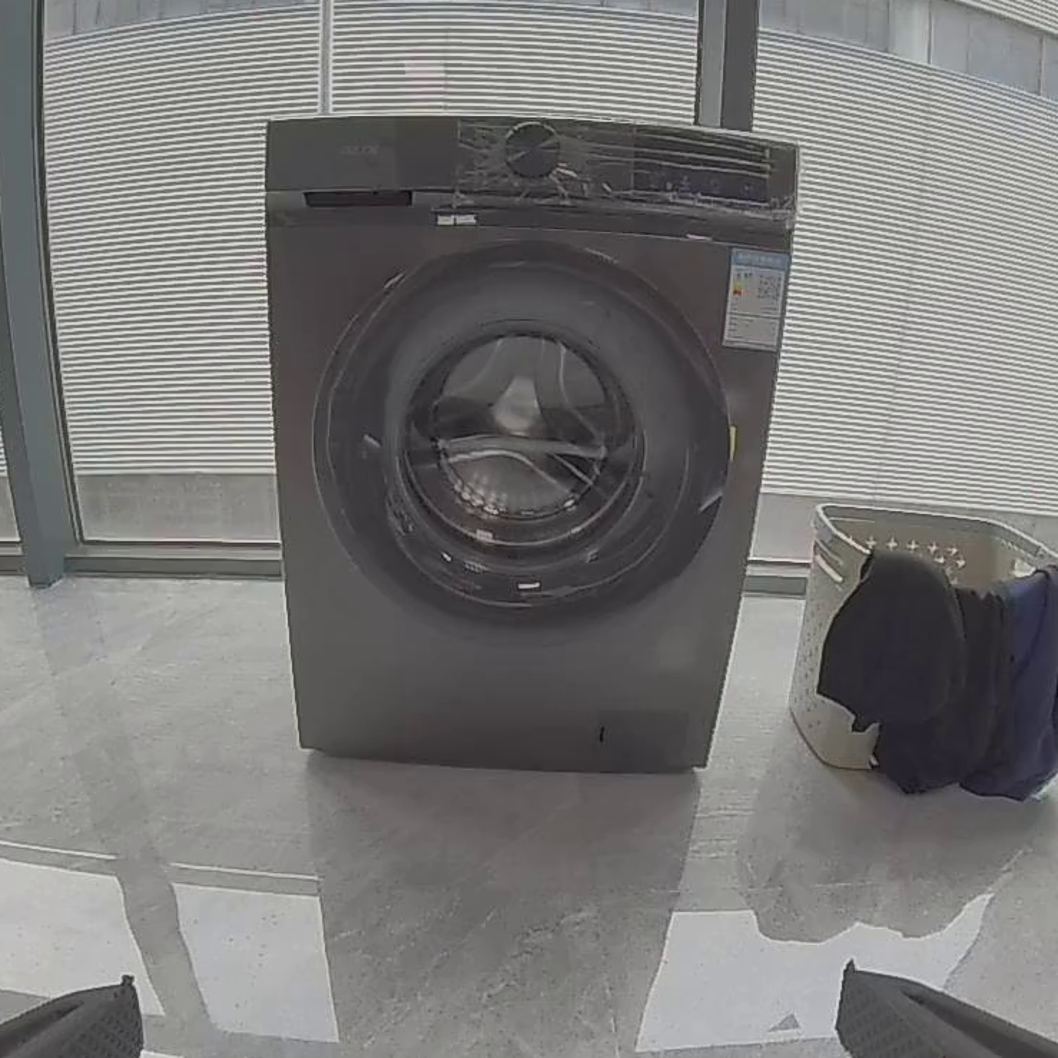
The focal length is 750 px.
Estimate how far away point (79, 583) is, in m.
1.642
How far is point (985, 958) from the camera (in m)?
0.716
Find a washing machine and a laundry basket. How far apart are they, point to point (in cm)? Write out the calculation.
Washing machine: pixel (526, 318), depth ≈ 78.2 cm
Laundry basket: pixel (984, 554), depth ≈ 110.4 cm
Gap in the image plane ≈ 83.4 cm
Depth gap = 110.4 − 78.2 = 32.2 cm
Total distance = √(gap in the image plane² + depth gap²) = √(83.4² + 32.2²) = 89.4 cm
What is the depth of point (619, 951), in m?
0.761
